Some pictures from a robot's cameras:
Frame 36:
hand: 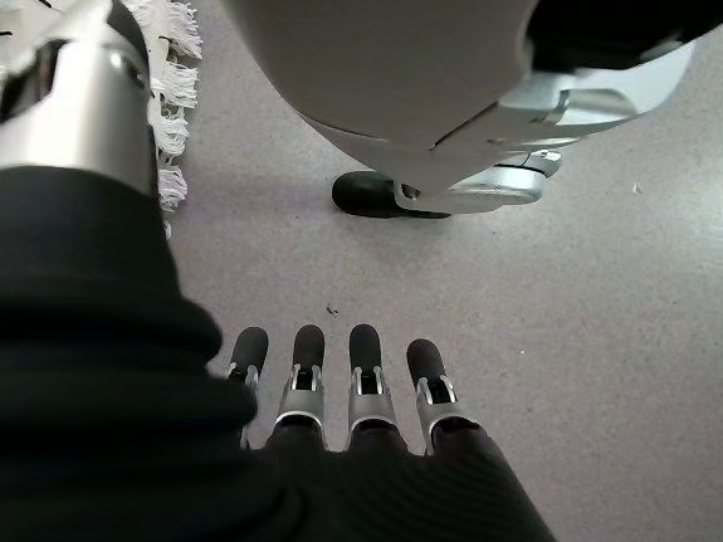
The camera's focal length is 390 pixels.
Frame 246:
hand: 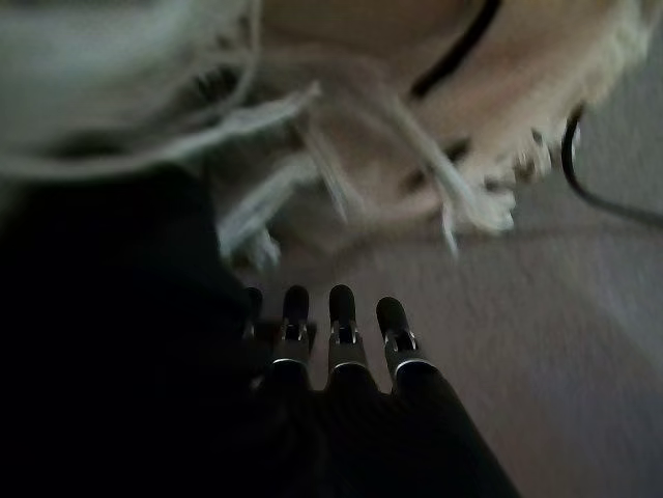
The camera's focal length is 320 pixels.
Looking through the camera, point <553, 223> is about 29.8 cm away.
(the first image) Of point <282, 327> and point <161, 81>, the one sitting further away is point <282, 327>.
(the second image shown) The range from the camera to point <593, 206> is 28.6 cm.
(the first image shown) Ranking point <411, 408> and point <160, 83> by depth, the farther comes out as point <411, 408>.
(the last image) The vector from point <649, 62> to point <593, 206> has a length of 11.3 cm.
